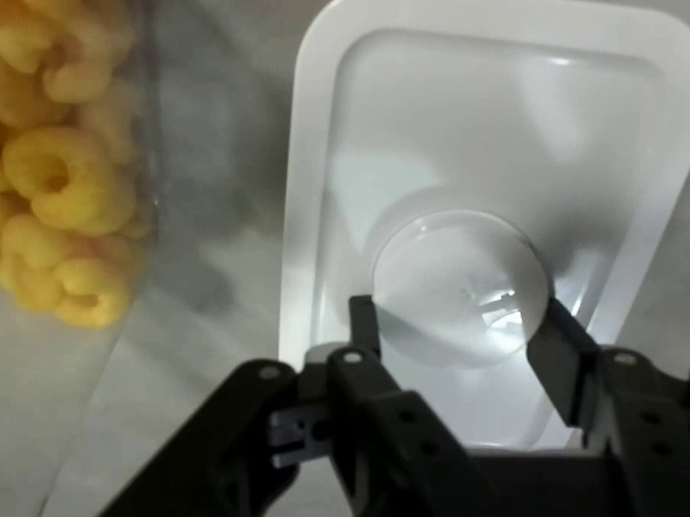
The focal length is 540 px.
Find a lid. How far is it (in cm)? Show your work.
Pixel: (498, 124)
Edge pixels: (286, 207), (661, 233)
Size in the image = √((661 - 286)² + (233 - 207)²) = 376 px
Actual size ≈ 10.5 cm
Depth = focal length · actual size / size in the image = 540 · 10.5 / 376 = 15.1 cm
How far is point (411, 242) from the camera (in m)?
0.149
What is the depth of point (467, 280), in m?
0.152
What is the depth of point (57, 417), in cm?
36.0
